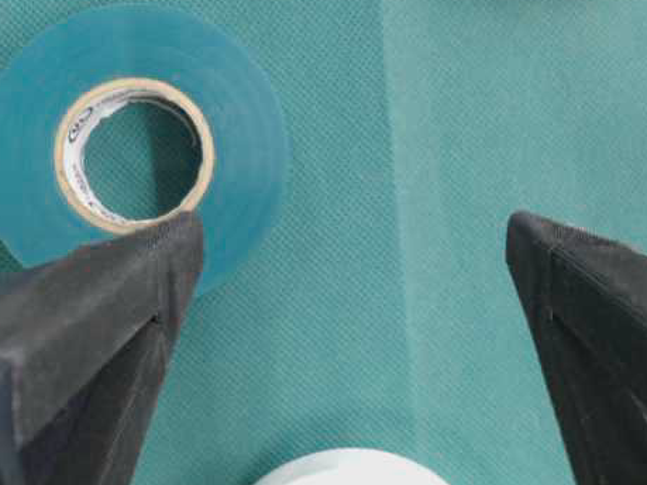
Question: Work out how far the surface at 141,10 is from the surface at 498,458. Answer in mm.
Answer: 142

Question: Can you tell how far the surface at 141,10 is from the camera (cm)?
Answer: 20.6

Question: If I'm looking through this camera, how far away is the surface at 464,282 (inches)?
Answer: 9.1

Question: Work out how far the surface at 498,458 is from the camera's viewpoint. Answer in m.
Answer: 0.232

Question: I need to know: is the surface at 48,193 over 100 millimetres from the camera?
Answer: Yes.

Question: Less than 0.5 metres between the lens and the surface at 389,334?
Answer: Yes.

